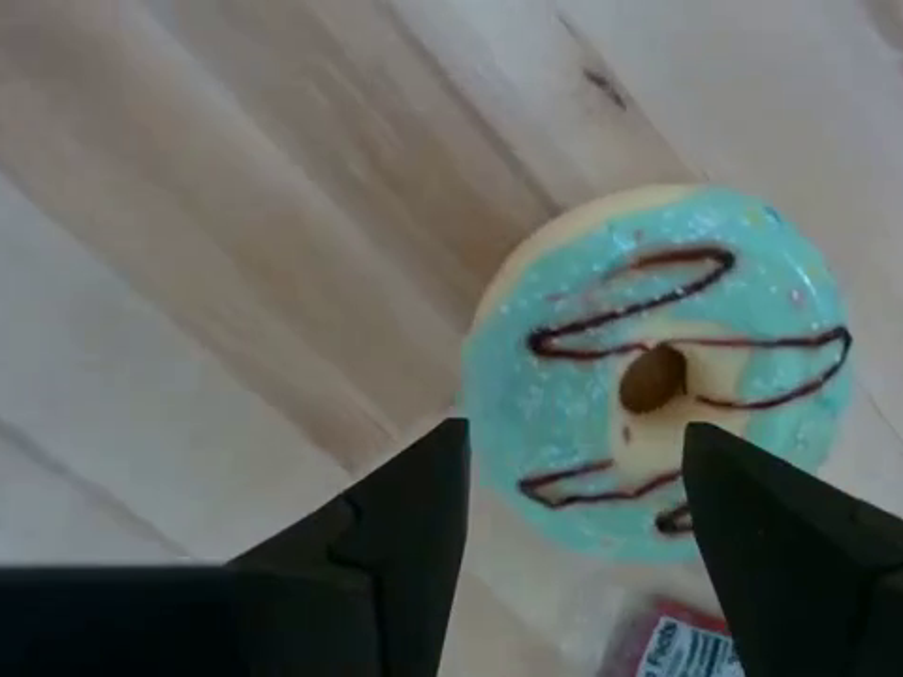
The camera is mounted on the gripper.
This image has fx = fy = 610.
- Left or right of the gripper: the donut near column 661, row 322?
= right
